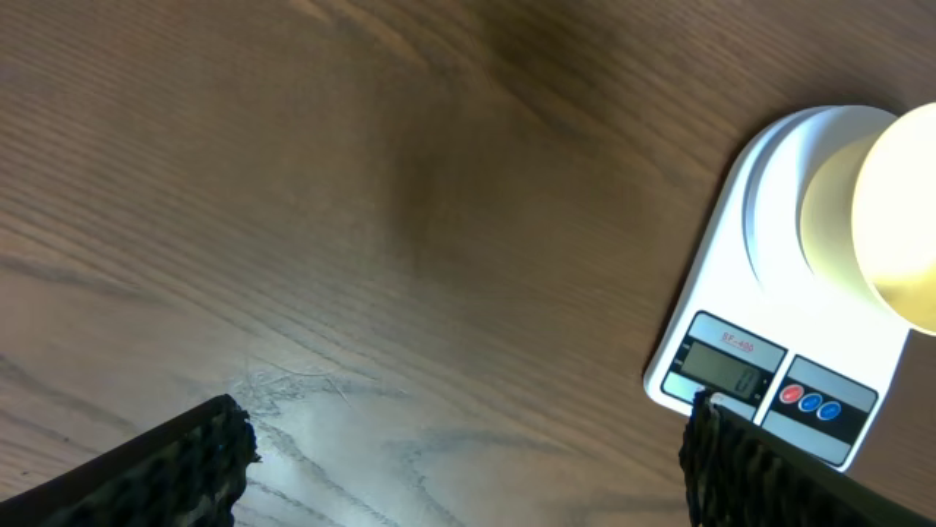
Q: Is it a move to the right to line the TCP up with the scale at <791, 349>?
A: Yes.
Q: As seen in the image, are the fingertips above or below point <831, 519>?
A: Above.
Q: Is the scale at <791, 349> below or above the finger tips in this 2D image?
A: Above.
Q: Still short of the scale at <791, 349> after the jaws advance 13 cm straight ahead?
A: Yes.
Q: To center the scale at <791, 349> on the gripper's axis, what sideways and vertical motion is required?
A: 19.9 cm right and 10.3 cm down.
